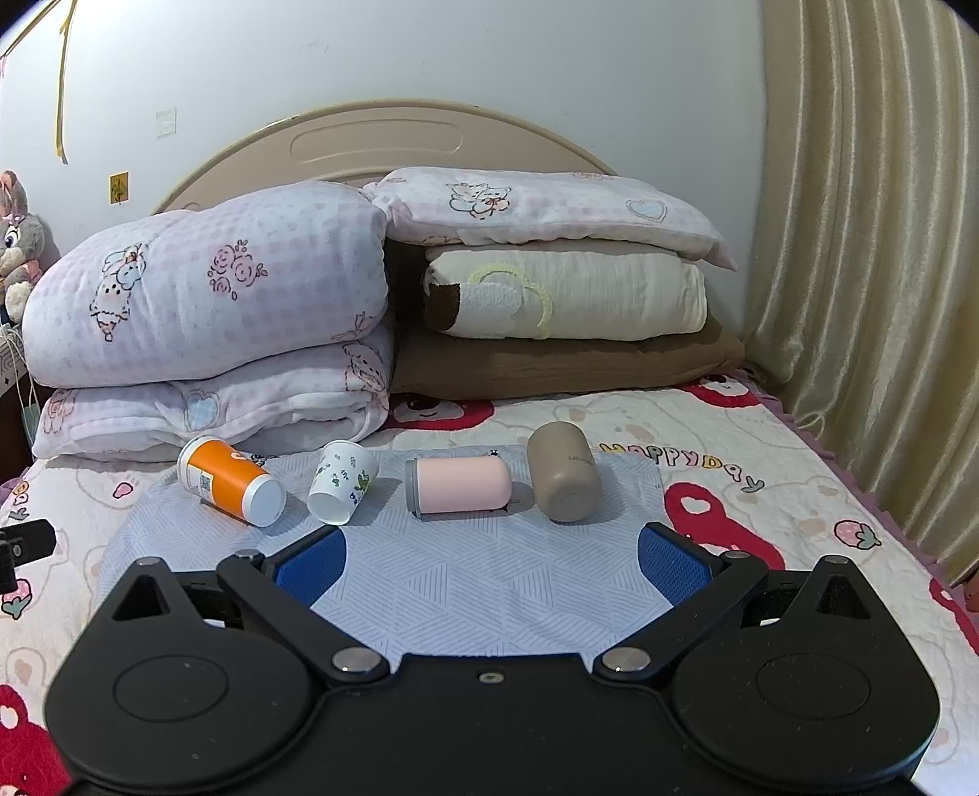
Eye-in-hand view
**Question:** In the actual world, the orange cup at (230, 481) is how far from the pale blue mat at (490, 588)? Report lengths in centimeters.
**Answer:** 30.4 centimeters

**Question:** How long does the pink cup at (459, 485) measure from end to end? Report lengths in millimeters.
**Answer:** 115 millimeters

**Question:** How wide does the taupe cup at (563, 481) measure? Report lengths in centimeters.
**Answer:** 7.5 centimeters

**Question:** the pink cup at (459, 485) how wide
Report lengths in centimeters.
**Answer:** 6.5 centimeters

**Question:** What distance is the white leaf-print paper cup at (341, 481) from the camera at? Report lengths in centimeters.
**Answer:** 46.8 centimeters

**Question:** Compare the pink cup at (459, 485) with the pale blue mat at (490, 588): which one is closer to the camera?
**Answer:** The pale blue mat

